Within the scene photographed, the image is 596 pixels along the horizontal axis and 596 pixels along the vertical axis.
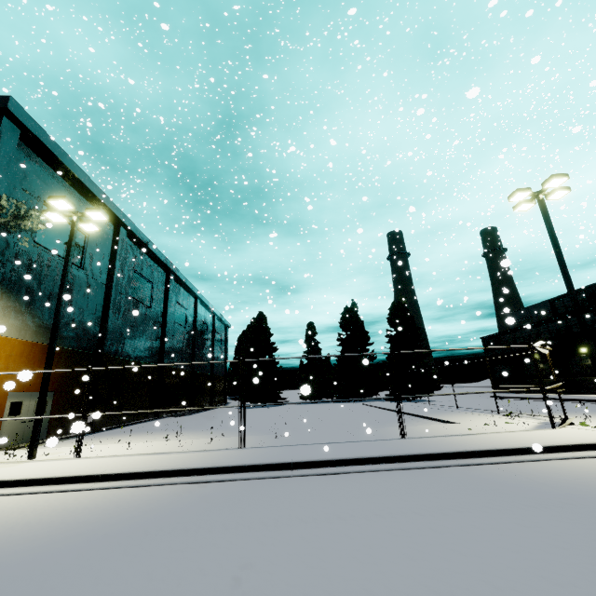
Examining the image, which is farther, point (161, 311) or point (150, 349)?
point (161, 311)

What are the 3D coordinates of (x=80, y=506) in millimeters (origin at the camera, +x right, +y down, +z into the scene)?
(-4566, 4371, 6258)

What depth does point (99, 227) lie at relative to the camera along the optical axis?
46.8 ft

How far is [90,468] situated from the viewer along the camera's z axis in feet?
27.7

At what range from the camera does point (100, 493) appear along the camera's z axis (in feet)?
23.2

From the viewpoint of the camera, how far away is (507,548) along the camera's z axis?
3.80 m

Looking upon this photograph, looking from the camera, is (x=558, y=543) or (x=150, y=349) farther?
(x=150, y=349)

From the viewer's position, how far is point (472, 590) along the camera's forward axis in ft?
10.1

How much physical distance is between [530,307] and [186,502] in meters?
87.8

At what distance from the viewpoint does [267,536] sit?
4.49 meters

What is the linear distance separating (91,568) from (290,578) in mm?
2655

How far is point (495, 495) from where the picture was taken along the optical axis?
557 centimetres

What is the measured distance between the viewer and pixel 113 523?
528 cm

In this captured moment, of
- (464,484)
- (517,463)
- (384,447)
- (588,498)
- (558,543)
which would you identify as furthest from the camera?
(384,447)

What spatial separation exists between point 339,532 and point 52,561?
13.3ft

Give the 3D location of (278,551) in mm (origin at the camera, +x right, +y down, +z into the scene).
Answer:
(-258, 3430, 4027)

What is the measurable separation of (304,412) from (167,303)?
18.4 m

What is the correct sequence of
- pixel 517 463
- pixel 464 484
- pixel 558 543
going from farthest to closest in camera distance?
1. pixel 517 463
2. pixel 464 484
3. pixel 558 543

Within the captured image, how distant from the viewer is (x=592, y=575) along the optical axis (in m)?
3.21

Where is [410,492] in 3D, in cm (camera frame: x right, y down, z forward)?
(226, 391, 600)

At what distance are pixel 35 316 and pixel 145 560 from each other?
1708 cm

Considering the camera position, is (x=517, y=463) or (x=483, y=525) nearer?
(x=483, y=525)

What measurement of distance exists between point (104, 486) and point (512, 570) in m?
8.37
